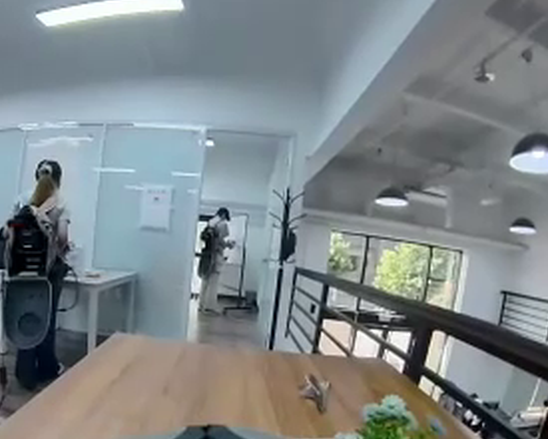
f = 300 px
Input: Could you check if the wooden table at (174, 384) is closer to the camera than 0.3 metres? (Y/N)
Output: N
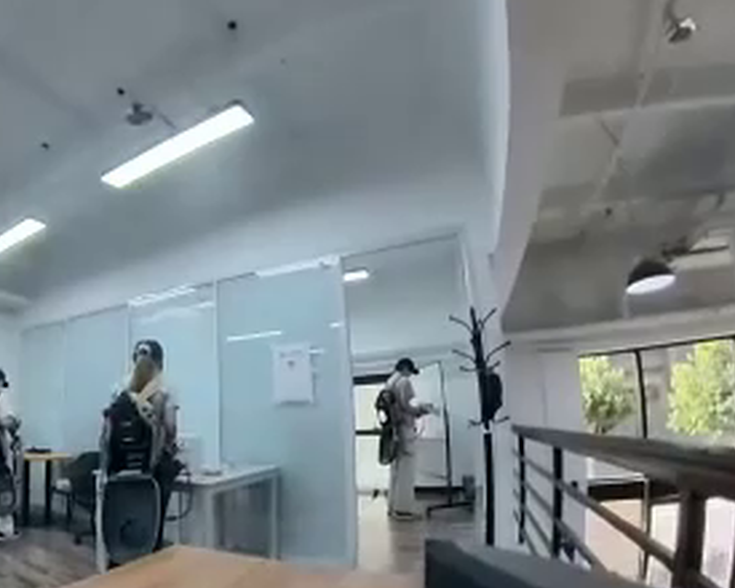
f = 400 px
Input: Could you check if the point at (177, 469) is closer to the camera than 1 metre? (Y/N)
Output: N
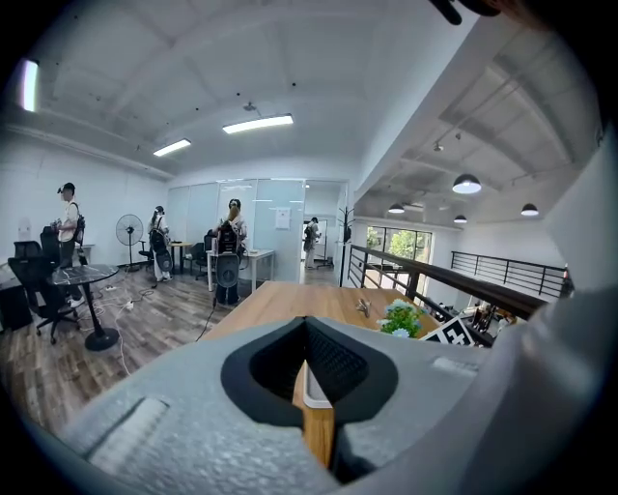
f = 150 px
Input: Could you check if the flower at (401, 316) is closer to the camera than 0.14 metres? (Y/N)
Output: N
